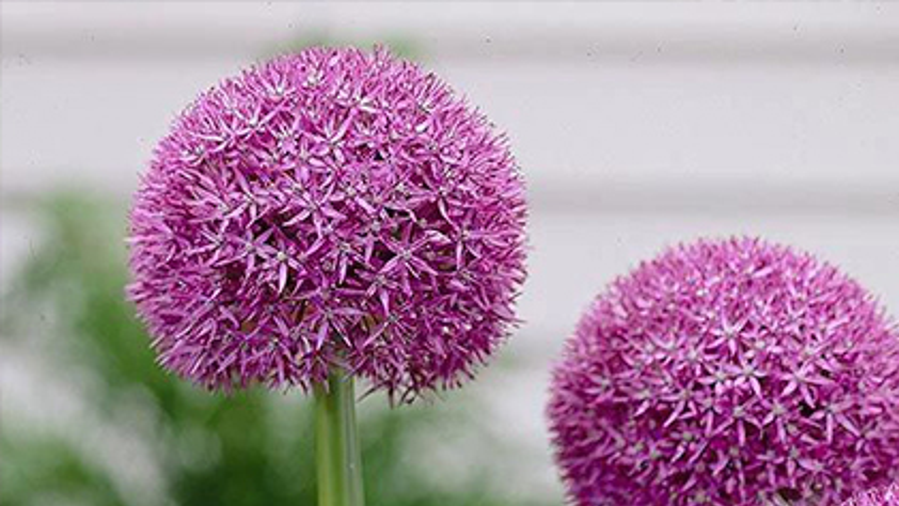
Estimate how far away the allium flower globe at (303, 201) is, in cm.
223.2
